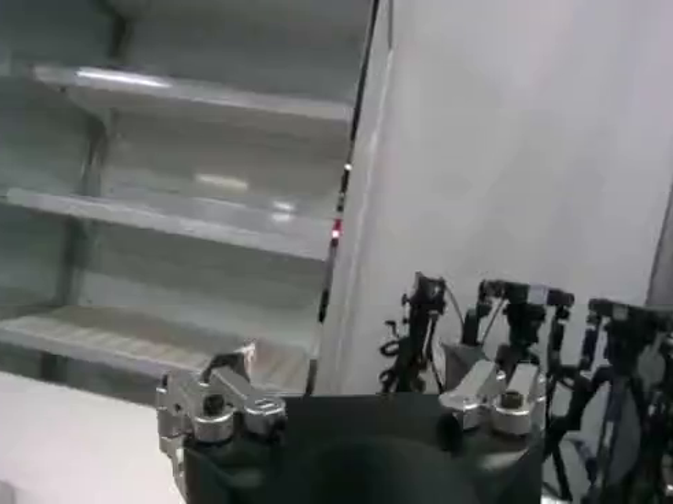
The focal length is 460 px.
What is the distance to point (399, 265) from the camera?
1.60 meters

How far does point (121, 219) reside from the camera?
3.836ft

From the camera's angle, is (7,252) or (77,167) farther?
(77,167)

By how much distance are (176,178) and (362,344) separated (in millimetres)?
859

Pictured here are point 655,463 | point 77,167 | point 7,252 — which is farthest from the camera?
point 77,167

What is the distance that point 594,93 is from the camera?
5.156 ft

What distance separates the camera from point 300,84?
1.54m

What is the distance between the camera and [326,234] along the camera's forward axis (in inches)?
58.89

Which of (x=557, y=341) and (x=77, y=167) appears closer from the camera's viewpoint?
(x=557, y=341)

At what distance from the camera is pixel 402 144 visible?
161.8 cm

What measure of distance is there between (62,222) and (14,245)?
7.46 inches

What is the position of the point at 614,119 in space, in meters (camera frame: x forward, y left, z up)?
(1.565, -0.963, 0.457)

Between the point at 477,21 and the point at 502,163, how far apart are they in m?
0.51

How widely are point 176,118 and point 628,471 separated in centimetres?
160.3

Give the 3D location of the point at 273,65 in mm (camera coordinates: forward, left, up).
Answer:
(1543, 213, 631)

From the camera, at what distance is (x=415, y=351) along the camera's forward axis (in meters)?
1.18

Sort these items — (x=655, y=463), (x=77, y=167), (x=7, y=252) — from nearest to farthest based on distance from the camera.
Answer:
(x=655, y=463)
(x=7, y=252)
(x=77, y=167)

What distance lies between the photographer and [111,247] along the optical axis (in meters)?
1.56

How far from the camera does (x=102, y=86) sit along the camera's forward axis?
4.028 ft

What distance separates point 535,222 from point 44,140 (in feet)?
5.25

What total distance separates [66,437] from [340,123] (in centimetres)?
87.3

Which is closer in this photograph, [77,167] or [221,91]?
[221,91]

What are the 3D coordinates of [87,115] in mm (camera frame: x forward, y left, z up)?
(1489, 819, 446)
